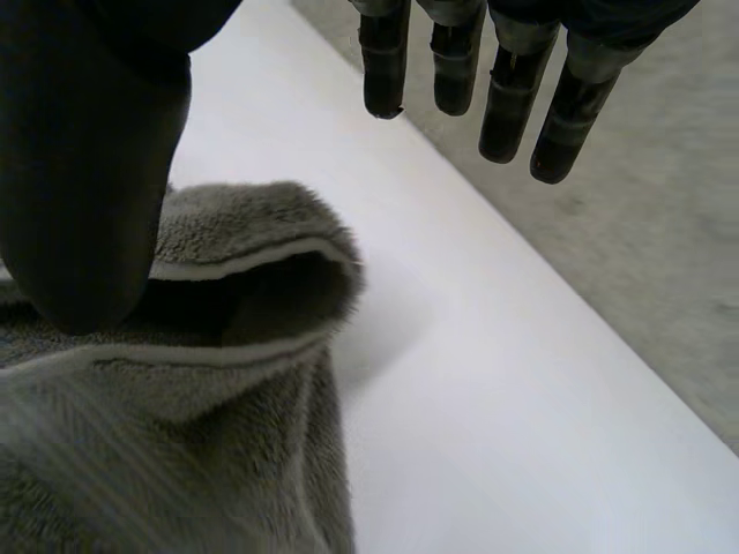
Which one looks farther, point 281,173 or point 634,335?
point 634,335

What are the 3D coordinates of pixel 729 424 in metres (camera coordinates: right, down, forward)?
(0.436, 0.181, 0.541)

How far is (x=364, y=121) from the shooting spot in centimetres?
57.1

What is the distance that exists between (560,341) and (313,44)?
517 millimetres

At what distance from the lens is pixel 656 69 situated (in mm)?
487

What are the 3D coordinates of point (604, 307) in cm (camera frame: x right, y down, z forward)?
(30.6, 4.4, 57.9)

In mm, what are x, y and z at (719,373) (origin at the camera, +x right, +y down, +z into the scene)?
(418, 118, 532)

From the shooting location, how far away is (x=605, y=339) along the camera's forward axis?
550 mm

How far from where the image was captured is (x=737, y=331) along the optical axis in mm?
512

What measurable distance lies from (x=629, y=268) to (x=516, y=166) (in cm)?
18.7

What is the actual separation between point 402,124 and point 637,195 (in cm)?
30.8

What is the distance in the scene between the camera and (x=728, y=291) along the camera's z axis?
506 mm

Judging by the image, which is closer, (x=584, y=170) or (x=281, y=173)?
(x=281, y=173)

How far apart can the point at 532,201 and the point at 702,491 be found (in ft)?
1.199

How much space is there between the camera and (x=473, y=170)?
2.044 feet

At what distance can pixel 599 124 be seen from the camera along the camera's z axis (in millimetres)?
529

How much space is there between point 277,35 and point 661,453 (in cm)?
67.2

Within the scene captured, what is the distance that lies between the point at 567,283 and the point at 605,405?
176 millimetres

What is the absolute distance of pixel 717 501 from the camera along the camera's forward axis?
18.17 inches

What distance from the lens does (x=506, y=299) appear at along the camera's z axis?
19.27 inches
